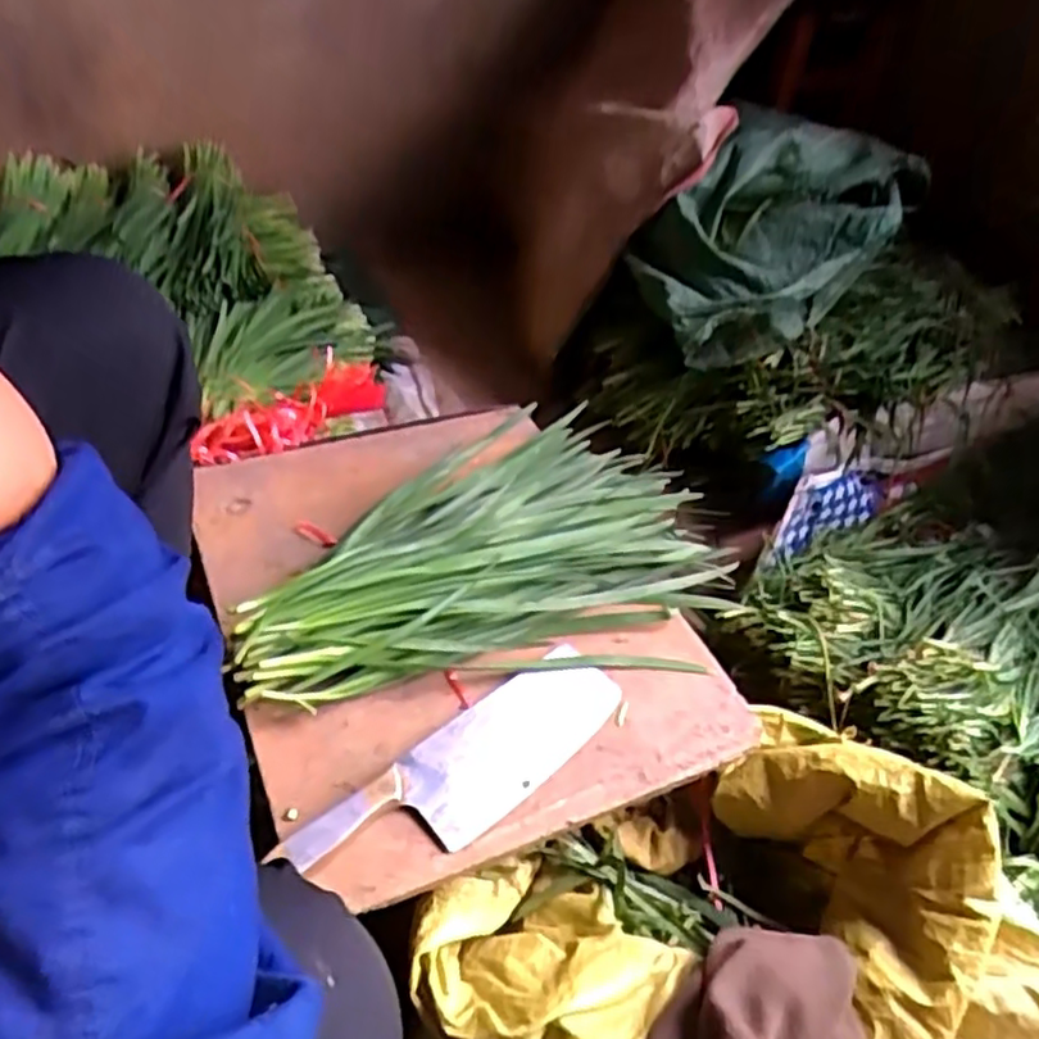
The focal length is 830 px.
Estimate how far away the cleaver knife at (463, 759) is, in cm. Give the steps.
Opposite edges: (302, 872), (588, 668)
True size across the view ≈ 23.7 cm
Apparent size = √((588 - 302)² + (872 - 668)²) = 351 px
Depth = focal length × true size / apparent size = 830 × 23.7 / 351 = 56.0 cm
